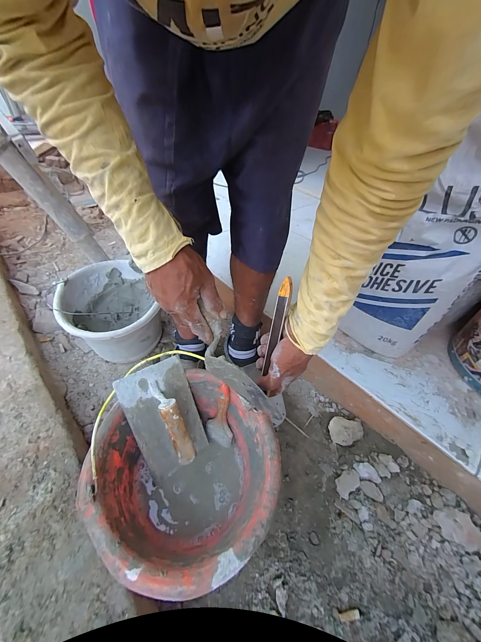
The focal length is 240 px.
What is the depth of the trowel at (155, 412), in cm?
42.1
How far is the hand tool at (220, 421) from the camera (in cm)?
48.2
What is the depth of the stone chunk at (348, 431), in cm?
57.3
